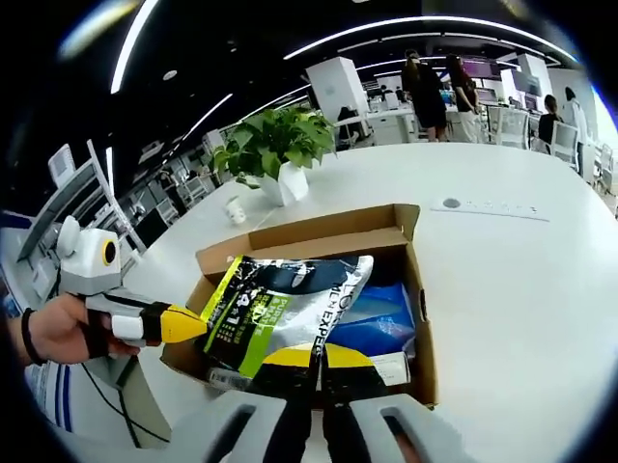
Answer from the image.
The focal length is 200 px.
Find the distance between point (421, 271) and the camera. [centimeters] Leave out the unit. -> 26.6
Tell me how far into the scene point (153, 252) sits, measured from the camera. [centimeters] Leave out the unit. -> 90.6
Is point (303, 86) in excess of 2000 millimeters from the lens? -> Yes
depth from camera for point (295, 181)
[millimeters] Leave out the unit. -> 591
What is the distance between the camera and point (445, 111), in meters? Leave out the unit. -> 1.717
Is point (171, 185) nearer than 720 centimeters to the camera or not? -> Yes
